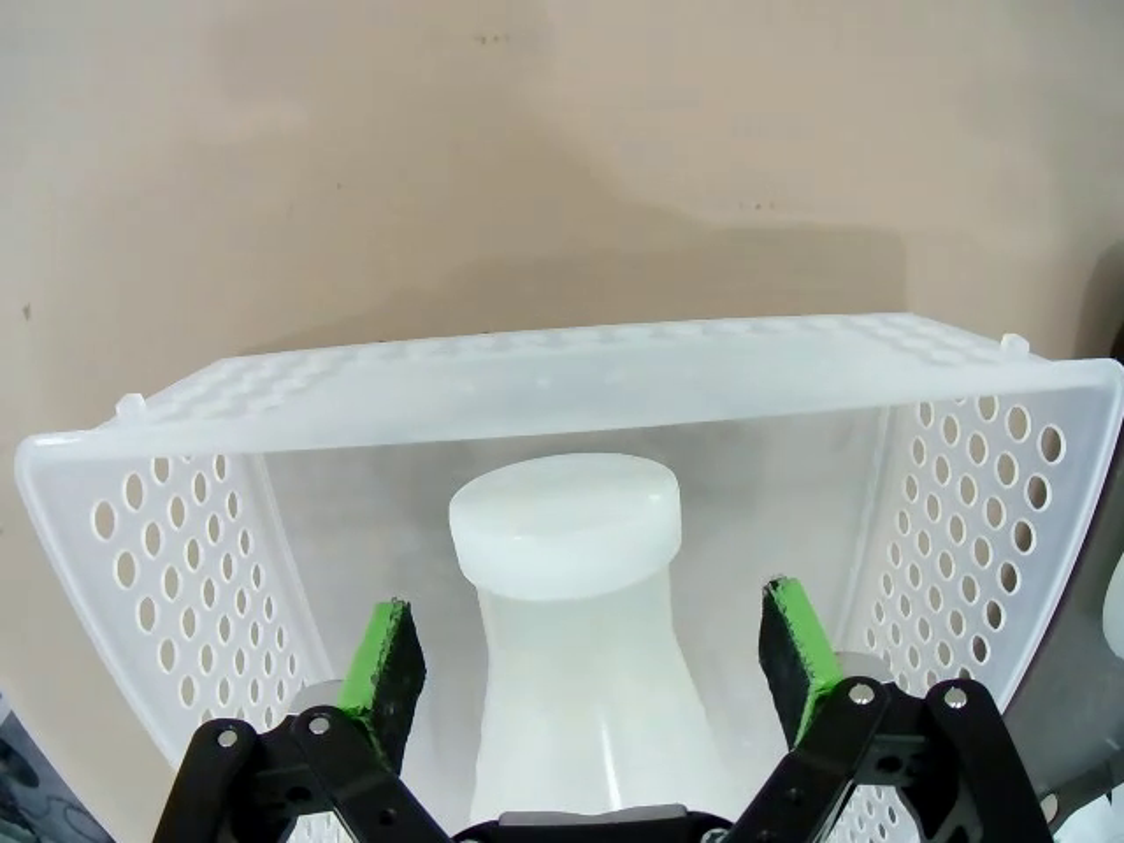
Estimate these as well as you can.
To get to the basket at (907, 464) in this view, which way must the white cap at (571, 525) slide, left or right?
right
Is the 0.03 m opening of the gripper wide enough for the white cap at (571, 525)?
No
